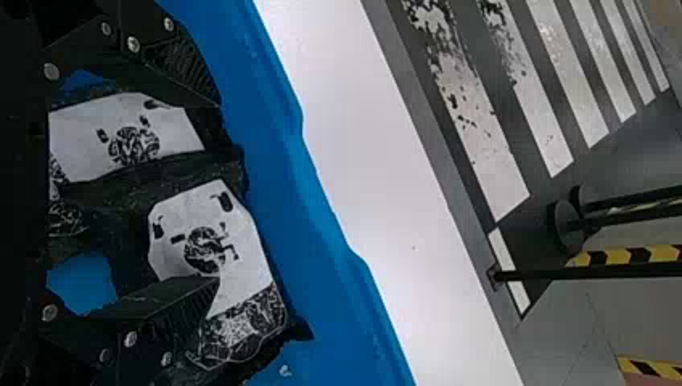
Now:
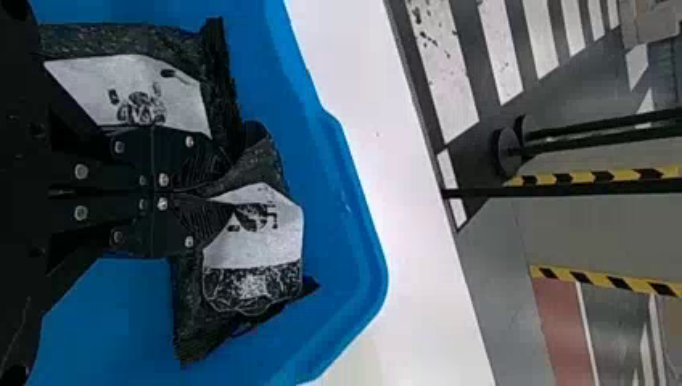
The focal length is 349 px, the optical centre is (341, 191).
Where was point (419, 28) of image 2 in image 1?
[455, 112]
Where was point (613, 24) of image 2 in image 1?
[663, 87]
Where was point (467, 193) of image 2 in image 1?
[527, 276]
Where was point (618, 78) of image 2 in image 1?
[680, 140]
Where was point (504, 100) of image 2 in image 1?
[554, 172]
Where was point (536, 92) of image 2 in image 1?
[588, 161]
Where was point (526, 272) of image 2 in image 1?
[615, 366]
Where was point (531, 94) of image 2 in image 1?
[583, 163]
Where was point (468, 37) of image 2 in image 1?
[507, 116]
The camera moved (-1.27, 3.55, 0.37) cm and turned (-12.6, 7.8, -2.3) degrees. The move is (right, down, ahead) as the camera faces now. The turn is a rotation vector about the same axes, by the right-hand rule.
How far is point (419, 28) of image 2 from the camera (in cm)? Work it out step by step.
In image 1: (455, 112)
Lens distortion: small
With the camera's turn undone = (455, 112) rotated by (12.6, -7.8, 2.3) degrees = (415, 34)
Parallax in y = 34 - 28 = 6 px, too small to triangulate
Estimated depth ≈ 165.1 cm
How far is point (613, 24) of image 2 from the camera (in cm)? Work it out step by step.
In image 1: (663, 87)
Lens distortion: small
With the camera's turn undone = (663, 87) rotated by (12.6, -7.8, 2.3) degrees = (612, 26)
Parallax in y = 26 - 24 = 2 px, too small to triangulate
Estimated depth ≈ 447.5 cm
